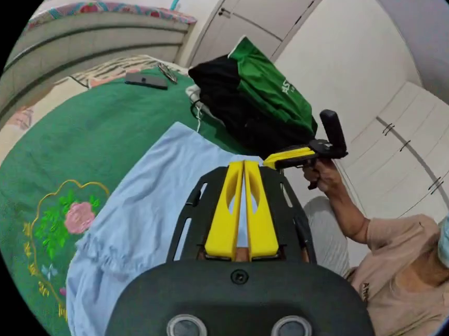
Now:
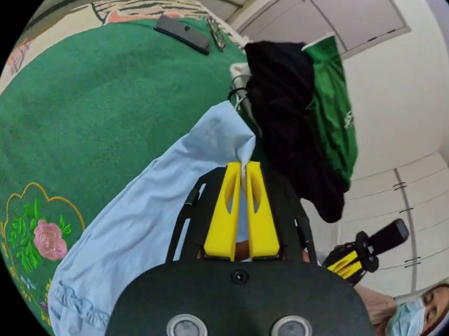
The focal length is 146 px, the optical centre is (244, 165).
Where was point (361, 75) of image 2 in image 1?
[306, 56]
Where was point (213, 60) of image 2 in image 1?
[172, 91]
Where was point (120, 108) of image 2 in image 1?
[122, 130]
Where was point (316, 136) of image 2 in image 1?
[255, 102]
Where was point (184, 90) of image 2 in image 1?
[160, 112]
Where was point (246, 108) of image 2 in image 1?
[206, 112]
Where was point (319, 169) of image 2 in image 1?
[272, 125]
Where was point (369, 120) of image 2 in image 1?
[332, 91]
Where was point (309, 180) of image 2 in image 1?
[268, 136]
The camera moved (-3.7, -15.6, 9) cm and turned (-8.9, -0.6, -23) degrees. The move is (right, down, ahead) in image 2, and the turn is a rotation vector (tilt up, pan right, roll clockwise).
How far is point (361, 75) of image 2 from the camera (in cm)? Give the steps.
Same point in image 1: (306, 56)
Lens distortion: too large to triangulate
Depth ≈ 145.7 cm
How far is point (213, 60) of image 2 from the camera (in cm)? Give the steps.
Same point in image 1: (172, 91)
Lens distortion: too large to triangulate
Depth ≈ 37.7 cm
